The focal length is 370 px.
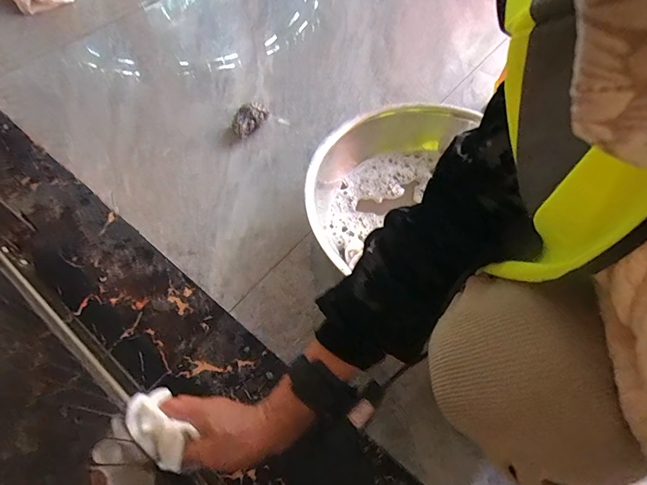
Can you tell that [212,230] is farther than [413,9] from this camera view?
No

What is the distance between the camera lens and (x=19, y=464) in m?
0.506

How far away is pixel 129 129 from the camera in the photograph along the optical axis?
0.764 metres

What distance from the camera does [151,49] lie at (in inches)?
35.45

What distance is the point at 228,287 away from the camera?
0.597 metres

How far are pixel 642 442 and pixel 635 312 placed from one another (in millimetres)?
83

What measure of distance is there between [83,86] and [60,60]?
12.1cm

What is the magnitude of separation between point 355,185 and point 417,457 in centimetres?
42.7

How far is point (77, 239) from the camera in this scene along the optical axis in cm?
62.9

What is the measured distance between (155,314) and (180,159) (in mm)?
318

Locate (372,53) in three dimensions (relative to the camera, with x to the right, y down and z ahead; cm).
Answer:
(12.0, -46.3, 90.8)

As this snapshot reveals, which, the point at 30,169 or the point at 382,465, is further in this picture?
the point at 30,169

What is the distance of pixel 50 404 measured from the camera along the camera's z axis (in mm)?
550

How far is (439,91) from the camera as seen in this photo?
85.9 cm

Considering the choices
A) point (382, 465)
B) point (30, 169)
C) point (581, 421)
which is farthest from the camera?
point (30, 169)

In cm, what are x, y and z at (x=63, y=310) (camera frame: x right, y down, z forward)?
(-39.4, 10.2, 56.2)

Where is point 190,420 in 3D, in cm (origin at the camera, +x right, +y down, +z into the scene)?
(-12.5, 16.8, 35.0)

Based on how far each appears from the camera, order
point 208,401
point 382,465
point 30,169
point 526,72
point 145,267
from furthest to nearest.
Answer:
point 30,169 → point 145,267 → point 382,465 → point 208,401 → point 526,72

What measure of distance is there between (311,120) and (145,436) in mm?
634

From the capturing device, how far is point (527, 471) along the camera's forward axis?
23.4cm

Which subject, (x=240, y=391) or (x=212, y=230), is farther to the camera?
(x=212, y=230)

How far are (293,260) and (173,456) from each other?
0.344 metres

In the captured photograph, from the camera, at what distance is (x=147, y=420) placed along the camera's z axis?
35.6cm
